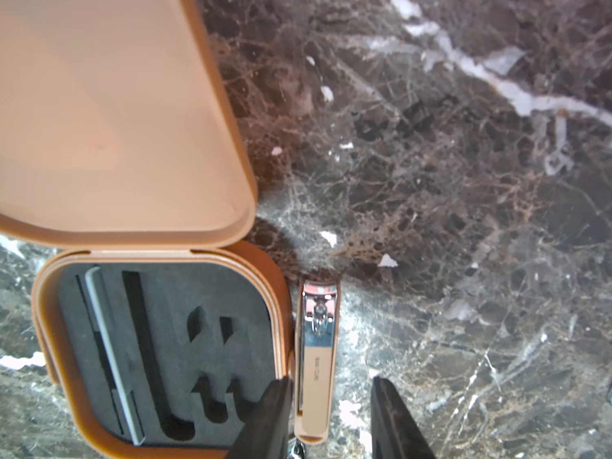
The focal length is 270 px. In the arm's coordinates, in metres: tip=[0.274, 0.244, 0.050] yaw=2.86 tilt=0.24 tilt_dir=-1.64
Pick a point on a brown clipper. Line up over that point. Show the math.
Brown clipper: at (317, 367)
Spot straight below the gripper: (332, 345)
Gap right in the image ≈ -0.007 m
Gap up in the image ≈ -0.010 m
Image right, in the arm's axes = (cos(yaw), sin(yaw)) = (cos(2.86), sin(2.86)) = (-0.961, 0.278)
Image up, in the arm's axes = (-sin(yaw), cos(yaw)) = (-0.278, -0.961)
Move = gap right · image right + gap up · image up = -0.007 · (-0.961, 0.278) + (-0.010) · (-0.278, -0.961) = (0.010, 0.008) m
Goal = tip + move = (0.274, 0.244) + (0.010, 0.008) = (0.284, 0.252) m
Distance to move = √(0.010² + 0.008²) = 0.013 m
Already lined up (within 0.02 m)? 0.013 < 0.02, so yes
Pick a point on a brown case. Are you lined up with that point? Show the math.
Brown case: at (160, 351)
Spot straight below the gripper: (332, 345)
Gap right in the image ≈ -0.081 m
Gap up in the image ≈ -0.006 m
Image right, in the arm's axes = (cos(yaw), sin(yaw)) = (cos(2.86), sin(2.86)) = (-0.961, 0.278)
Image up, in the arm's axes = (-sin(yaw), cos(yaw)) = (-0.278, -0.961)
Move = gap right · image right + gap up · image up = -0.081 · (-0.961, 0.278) + (-0.006) · (-0.278, -0.961) = (0.080, -0.017) m
Goal = tip + move = (0.274, 0.244) + (0.080, -0.017) = (0.354, 0.227) m
Distance to move = √(0.080² + (-0.017)²) = 0.082 m
Lined up (within 0.02 m)? 0.082 ≥ 0.02, so no
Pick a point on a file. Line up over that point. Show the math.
File: at (115, 354)
Spot straight below the gripper: (332, 345)
Gap right in the image ≈ -0.101 m
Gap up in the image ≈ -0.007 m
Image right, in the arm's axes = (cos(yaw), sin(yaw)) = (cos(2.86), sin(2.86)) = (-0.961, 0.278)
Image up, in the arm's axes = (-sin(yaw), cos(yaw)) = (-0.278, -0.961)
Move = gap right · image right + gap up · image up = -0.101 · (-0.961, 0.278) + (-0.007) · (-0.278, -0.961) = (0.099, -0.021) m
Goal = tip + move = (0.274, 0.244) + (0.099, -0.021) = (0.373, 0.223) m
Distance to move = √(0.099² + (-0.021)²) = 0.101 m
Already lined up (within 0.02 m)? 0.101 ≥ 0.02, so no
